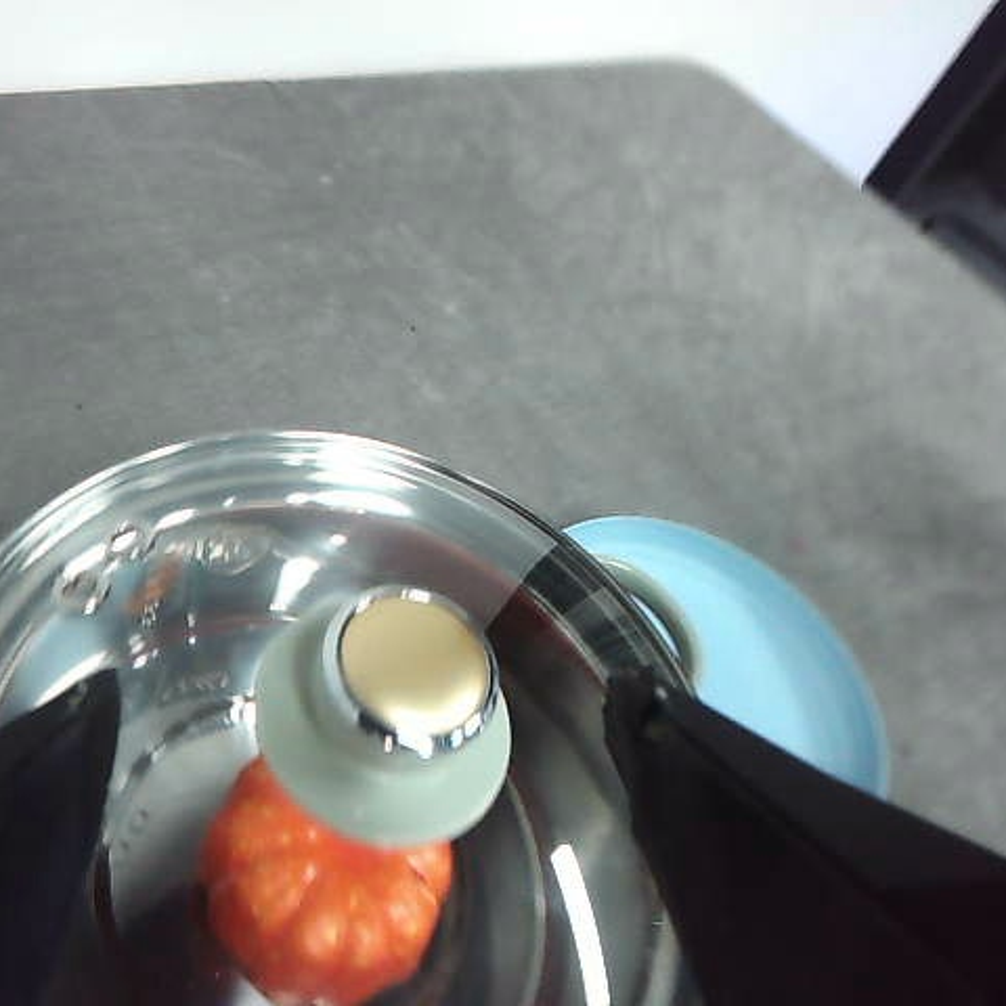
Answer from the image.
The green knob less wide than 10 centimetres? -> Yes
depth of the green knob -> 22.7 centimetres
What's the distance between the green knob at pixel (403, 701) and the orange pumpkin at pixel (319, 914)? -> 7.8 centimetres
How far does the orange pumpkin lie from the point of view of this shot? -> 26.2 centimetres
